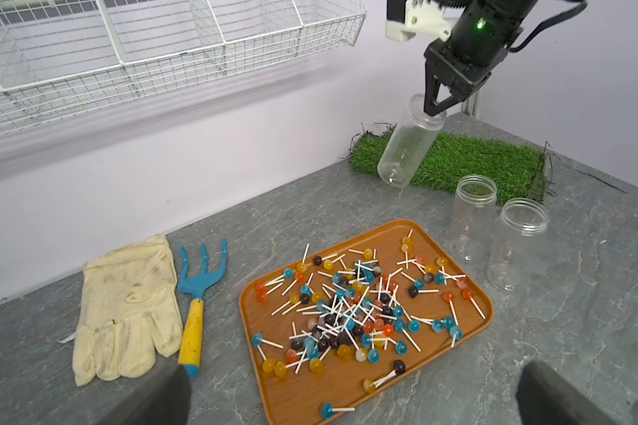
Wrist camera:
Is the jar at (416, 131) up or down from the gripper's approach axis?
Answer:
For pointing at the jar at (416, 131), the required vertical shift in gripper coordinates is down.
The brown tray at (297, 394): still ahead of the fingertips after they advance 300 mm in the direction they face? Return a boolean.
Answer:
false
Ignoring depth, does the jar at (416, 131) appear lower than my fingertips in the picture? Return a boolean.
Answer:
False.
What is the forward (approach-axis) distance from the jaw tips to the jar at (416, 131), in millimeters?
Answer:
Approximately 359 mm.
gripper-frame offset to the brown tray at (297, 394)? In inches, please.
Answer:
Measured from the fingertips in gripper coordinates, the brown tray at (297, 394) lies 2.2 in to the left, 10.8 in down and 7.1 in forward.
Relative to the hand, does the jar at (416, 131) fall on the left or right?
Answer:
I'd say right.
